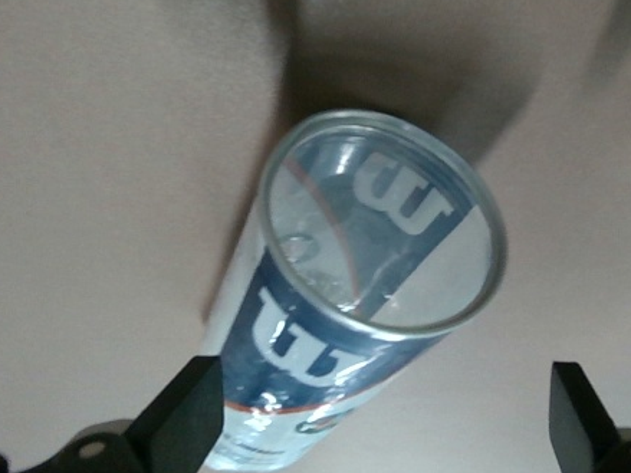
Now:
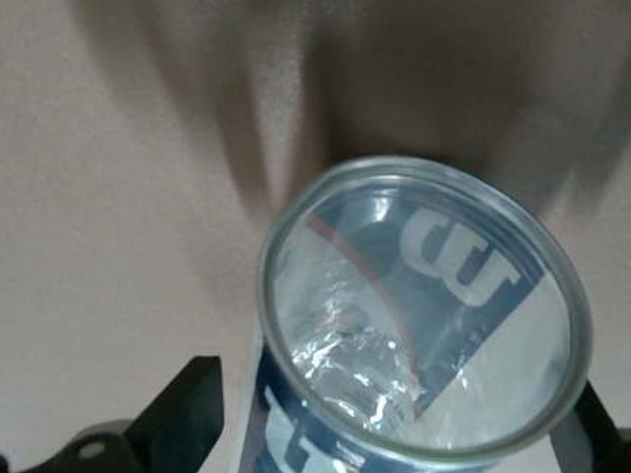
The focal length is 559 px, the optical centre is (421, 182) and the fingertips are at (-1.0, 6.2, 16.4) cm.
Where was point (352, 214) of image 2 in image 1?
[320, 156]
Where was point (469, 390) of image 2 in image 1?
[400, 307]
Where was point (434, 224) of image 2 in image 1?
[384, 167]
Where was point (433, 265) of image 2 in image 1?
[380, 200]
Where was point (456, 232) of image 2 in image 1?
[402, 173]
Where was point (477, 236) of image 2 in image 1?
[420, 177]
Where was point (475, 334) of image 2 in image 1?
[412, 255]
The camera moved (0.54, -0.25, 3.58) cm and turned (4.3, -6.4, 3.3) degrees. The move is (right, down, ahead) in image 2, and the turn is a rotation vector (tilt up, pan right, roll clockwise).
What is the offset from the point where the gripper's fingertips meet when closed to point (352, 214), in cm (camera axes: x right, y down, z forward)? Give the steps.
Same point in image 1: (320, 156)
Lens distortion: small
Corrected for the turn = (320, 156) rotated by (-4.3, 6.4, -3.3) degrees = (383, 202)
Parallax in x = 383 − 352 = 31 px
Pixels from centre = 383 − 421 = -38 px
Depth = (focal length × move right − pixels from centre × move ahead) ÷ parallax = (559 × 0.54 − (-38) × 3.58) ÷ 31 = (301.86 − (-136.04)) ÷ 31 = 437.9 ÷ 31 = 14.1 cm
Right of the camera = (x − centre x) × depth ÷ focal length = (352 − 421) × 14.1 ÷ 559 = -1.7 cm
Down from the camera = (y − centre y) × depth ÷ focal length = (214 − 182) × 14.1 ÷ 559 = 0.8 cm
From the fingertips = (right, down, depth) − fingertips = (-1.7, 0.8, 14.1) − (-1.0, 6.2, 16.4) = (-0.7, -5.4, -2.3) cm
If I closed now, would that point be between the fingertips? no
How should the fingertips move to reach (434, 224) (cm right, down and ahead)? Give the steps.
Same point in image 1: (384, 167)
Lens distortion: small
Corrected for the turn = (384, 167) rotated by (-4.3, 6.4, -3.3) degrees = (447, 209)
Parallax in y = 209 − 224 = -15 px
Pixels from centre = 209 − 182 = 27 px
Depth = (focal length × move down − pixels from centre × move ahead) ÷ parallax = (559 × (-0.25) − 27 × 3.58) ÷ (-15) = (-139.75 − 96.66) ÷ (-15) = -236.41 ÷ (-15) = 15.8 cm
Right of the camera = (x − centre x) × depth ÷ focal length = (434 − 421) × 15.8 ÷ 559 = 0.4 cm
Down from the camera = (y − centre y) × depth ÷ focal length = (224 − 182) × 15.8 ÷ 559 = 1.2 cm
From the fingertips = (right, down, depth) − fingertips = (0.4, 1.2, 15.8) − (-1.0, 6.2, 16.4) = (1.4, -5.0, -0.6) cm
If I closed now, would that point be between the fingertips? no
